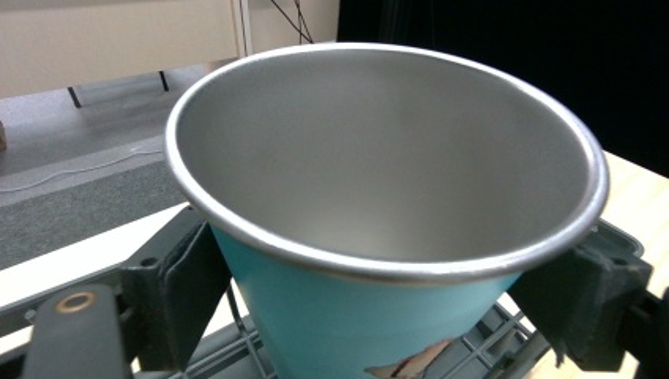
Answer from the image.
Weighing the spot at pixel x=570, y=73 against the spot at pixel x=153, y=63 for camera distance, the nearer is the spot at pixel x=570, y=73.
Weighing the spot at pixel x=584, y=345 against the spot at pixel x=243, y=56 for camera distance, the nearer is the spot at pixel x=584, y=345.
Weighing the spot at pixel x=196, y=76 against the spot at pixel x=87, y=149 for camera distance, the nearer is the spot at pixel x=87, y=149.
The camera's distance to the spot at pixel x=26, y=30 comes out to 3 feet.
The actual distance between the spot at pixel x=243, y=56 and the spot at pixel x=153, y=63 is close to 1 foot.
